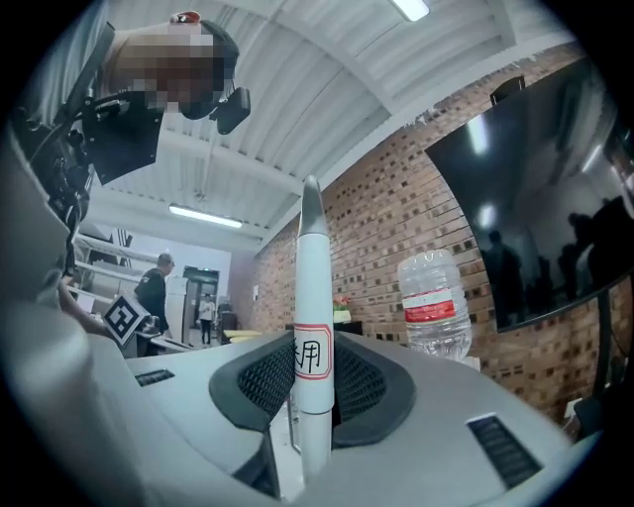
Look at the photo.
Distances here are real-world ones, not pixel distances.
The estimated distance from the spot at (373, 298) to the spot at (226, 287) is 466.7 cm.
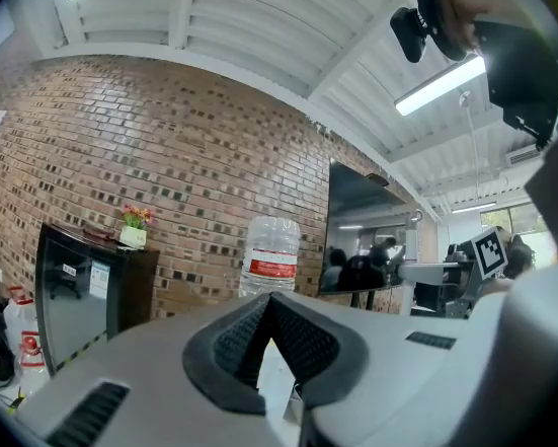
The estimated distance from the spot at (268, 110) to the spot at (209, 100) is 52.9 cm.
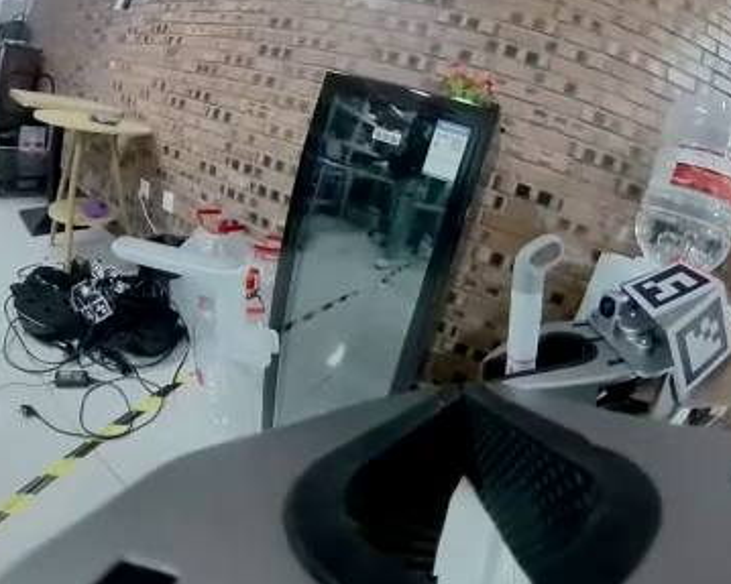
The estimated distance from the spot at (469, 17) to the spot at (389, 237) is 85.9 cm.
